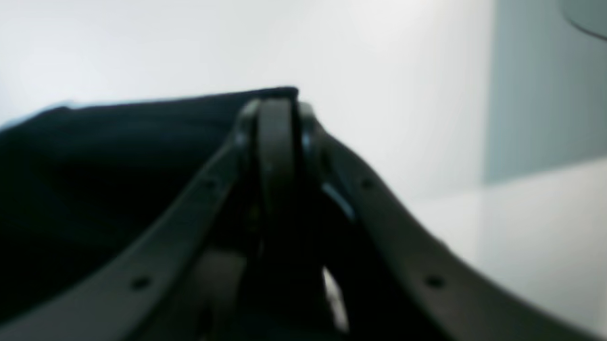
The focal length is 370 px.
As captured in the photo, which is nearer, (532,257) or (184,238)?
(184,238)

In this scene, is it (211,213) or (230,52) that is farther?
(230,52)

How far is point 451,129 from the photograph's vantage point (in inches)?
11.19

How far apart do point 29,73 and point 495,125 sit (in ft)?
1.09

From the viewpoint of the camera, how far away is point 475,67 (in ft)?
1.01

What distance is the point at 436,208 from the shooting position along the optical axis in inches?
10.30

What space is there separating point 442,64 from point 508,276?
0.545ft

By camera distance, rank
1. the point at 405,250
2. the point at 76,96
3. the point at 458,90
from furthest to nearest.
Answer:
the point at 458,90 > the point at 76,96 > the point at 405,250

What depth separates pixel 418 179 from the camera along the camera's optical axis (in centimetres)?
26.5

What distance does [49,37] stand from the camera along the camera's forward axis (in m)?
0.23

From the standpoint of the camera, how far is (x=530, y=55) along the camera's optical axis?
12.91 inches

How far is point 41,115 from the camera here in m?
0.21

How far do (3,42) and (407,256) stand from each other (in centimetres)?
27.9

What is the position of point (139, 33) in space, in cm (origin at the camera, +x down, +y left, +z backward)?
(-9.5, 11.3, -24.7)

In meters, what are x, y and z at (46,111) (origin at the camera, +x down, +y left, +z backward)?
(-0.035, 0.153, -0.213)

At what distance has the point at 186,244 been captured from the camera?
0.222ft

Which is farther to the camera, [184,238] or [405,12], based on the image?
[405,12]

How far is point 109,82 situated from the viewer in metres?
0.23

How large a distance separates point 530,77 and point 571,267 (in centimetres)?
15.7

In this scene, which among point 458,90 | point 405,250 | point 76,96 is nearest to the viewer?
point 405,250

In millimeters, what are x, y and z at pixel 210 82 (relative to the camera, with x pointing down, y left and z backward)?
(-60, 64, -249)

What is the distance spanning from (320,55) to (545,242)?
8.41 inches

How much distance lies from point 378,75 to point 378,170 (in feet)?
0.25
